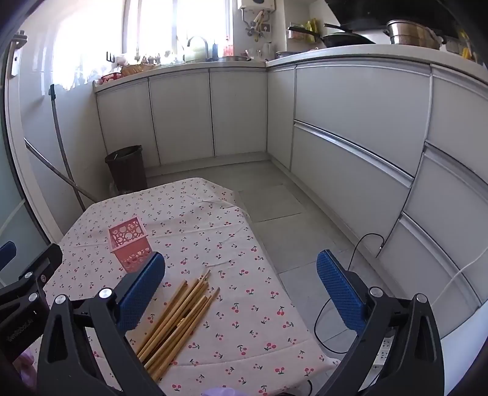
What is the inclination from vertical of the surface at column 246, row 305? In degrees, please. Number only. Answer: 90
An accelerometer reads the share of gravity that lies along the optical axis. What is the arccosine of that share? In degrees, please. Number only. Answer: 56
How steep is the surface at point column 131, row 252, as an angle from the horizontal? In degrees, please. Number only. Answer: 86
